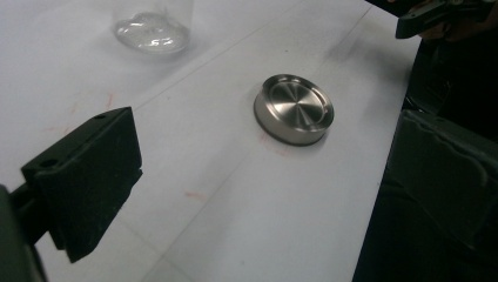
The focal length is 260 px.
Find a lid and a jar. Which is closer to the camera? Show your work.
Lid: pixel (294, 108), depth ≈ 22.7 cm
Jar: pixel (153, 29), depth ≈ 26.9 cm
Depths: 22.7 < 26.9
Closer to the camera: lid
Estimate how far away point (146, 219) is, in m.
0.16
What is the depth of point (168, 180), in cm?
17.6
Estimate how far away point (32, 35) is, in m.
0.22
